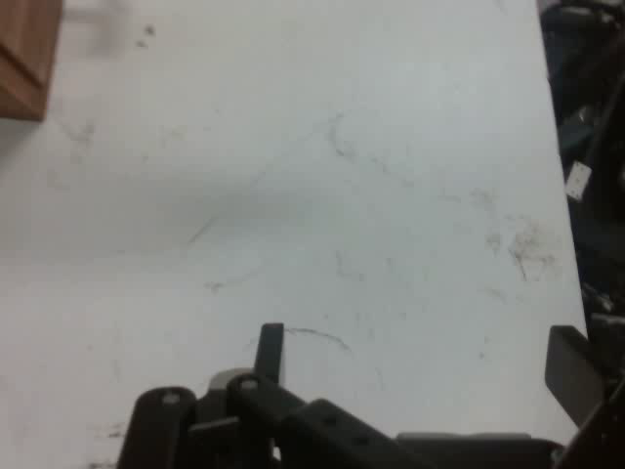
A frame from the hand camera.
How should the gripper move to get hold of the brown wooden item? Move toward the top left corner first.
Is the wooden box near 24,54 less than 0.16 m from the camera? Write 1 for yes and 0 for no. 0
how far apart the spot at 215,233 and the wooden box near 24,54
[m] 0.150
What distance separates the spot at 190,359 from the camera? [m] 0.364
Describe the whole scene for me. A white surface with scuffs and dark smudges fills most of the view, with part of a brown wooden object in the top left corner. The black fingers of a gripper reach in from the bottom. Past the right edge of the surface is a dark, cluttered area with a small pale piece in it.
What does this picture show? It shows a mostly bare, marked white surface seen from above a black gripper, with a brown wooden object partly in view at one corner.
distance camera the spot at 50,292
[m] 0.366
